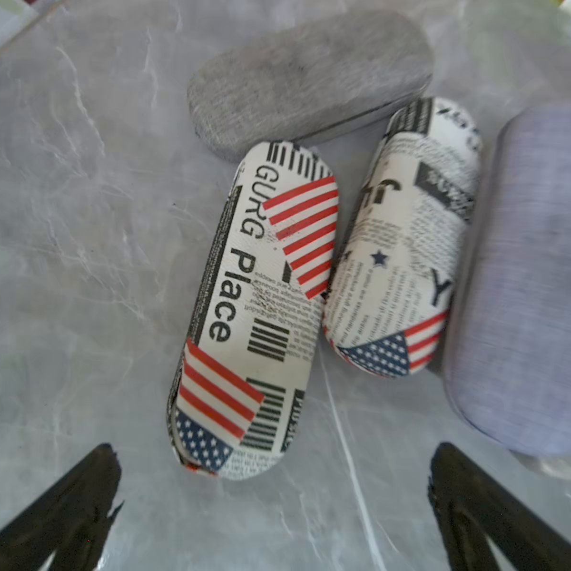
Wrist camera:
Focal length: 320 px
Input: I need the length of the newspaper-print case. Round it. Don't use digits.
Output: Sixteen centimetres
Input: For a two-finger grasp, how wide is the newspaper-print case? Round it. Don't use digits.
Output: Six centimetres
